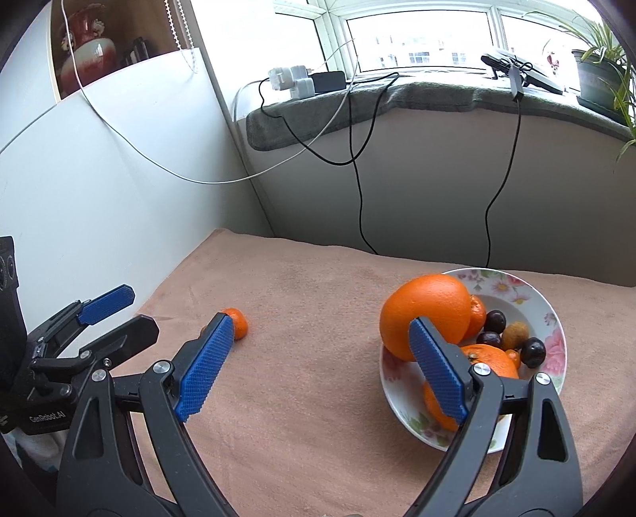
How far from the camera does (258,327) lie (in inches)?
10.83

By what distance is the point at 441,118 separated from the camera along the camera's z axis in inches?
10.95

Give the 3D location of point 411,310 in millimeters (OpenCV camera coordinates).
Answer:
(63, 40, 156)

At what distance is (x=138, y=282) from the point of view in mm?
334

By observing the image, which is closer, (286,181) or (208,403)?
(208,403)

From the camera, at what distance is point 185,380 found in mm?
64

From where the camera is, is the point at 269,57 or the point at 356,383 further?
the point at 269,57

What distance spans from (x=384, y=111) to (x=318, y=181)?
7.52 inches

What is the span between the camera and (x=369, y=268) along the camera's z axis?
300 millimetres

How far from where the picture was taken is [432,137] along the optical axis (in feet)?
0.992

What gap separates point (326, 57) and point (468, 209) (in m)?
0.937

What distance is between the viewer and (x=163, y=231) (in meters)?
0.372

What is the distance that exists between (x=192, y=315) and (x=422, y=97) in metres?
0.452

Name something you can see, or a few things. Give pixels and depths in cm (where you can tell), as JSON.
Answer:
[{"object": "flowered plate", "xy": [553, 318]}, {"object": "tangerine", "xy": [239, 321], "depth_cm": 26.0}]

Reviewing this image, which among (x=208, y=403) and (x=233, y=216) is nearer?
(x=208, y=403)

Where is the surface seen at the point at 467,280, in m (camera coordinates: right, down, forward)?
(0.150, 0.030, 0.215)

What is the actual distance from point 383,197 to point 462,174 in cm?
14.4

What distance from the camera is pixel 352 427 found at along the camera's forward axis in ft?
0.547
